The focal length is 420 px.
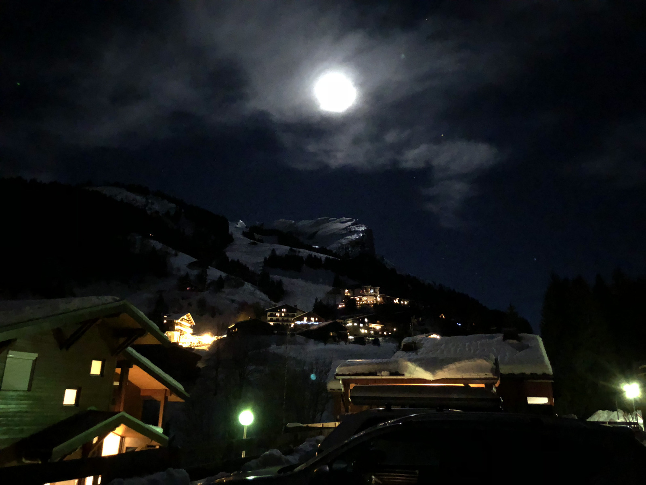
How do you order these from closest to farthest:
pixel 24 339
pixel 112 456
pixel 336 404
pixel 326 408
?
pixel 112 456 < pixel 24 339 < pixel 336 404 < pixel 326 408

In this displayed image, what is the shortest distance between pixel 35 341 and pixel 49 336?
67cm

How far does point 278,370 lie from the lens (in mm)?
46844

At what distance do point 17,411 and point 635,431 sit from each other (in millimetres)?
14344

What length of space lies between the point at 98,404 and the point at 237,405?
1102 inches

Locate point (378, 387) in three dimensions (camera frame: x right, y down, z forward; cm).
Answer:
(109, 286, 840)

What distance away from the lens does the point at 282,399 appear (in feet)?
136

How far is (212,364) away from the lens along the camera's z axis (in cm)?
5394

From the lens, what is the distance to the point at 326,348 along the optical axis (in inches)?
2655

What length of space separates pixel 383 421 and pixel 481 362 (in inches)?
466

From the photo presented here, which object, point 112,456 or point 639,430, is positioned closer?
point 639,430

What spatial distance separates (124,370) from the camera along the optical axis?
1762cm

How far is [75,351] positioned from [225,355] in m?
46.5

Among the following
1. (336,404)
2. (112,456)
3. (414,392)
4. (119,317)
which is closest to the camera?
(112,456)

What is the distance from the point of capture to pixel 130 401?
800 inches

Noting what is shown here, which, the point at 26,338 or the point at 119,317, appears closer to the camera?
the point at 26,338

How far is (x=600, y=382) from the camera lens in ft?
116

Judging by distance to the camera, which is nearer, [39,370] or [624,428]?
[624,428]

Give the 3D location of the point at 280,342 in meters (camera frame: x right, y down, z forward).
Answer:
(-7.09, 16.55, 70.00)

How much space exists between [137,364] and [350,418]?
15.7m

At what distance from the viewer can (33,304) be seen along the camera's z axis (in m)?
13.1

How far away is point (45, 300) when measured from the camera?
13250 millimetres

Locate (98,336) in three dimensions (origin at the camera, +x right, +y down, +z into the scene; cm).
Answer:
(-817, 343, 1546)
